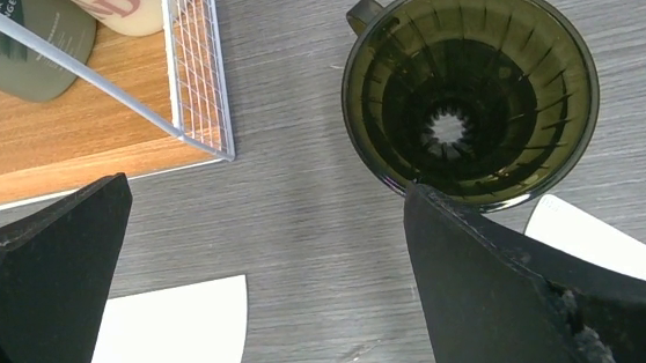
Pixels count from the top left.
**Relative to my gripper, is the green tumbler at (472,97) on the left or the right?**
right

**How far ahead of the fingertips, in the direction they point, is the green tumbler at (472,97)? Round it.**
about 11 cm

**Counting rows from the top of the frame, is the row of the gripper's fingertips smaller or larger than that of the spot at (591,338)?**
smaller

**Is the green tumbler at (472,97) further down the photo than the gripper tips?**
no

